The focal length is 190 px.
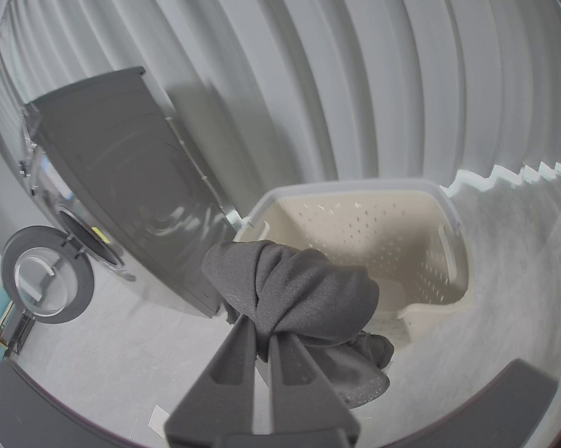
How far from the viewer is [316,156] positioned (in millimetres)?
712

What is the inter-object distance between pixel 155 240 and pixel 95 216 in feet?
0.582

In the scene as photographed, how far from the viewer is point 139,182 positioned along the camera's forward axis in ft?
1.339

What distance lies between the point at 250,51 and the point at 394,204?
0.688 metres

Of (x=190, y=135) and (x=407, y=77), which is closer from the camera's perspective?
(x=407, y=77)

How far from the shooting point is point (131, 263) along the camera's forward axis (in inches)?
16.45

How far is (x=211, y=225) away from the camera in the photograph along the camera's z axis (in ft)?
2.237

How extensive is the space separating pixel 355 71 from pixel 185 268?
2.809 ft

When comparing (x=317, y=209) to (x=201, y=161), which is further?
(x=201, y=161)

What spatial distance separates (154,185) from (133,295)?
2.816ft

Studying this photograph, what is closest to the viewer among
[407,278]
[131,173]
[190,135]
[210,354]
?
[131,173]

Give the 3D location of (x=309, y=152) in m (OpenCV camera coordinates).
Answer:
(0.118, -0.283, 0.709)

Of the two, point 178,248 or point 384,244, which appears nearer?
point 384,244

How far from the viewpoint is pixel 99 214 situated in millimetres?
302

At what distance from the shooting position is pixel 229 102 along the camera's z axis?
58.7cm

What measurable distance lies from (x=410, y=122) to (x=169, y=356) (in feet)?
4.132

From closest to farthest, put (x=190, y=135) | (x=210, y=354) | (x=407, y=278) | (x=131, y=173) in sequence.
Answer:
(x=131, y=173), (x=407, y=278), (x=210, y=354), (x=190, y=135)

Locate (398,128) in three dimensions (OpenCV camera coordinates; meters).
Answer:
(0.449, -0.347, 0.582)

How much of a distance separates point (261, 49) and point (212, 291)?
0.885 meters

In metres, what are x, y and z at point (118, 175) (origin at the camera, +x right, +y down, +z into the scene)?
(-0.403, -0.121, 0.349)

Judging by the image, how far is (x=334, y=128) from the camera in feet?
2.165

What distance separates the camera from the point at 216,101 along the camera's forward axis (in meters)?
0.618

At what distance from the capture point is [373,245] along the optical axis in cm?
45.7
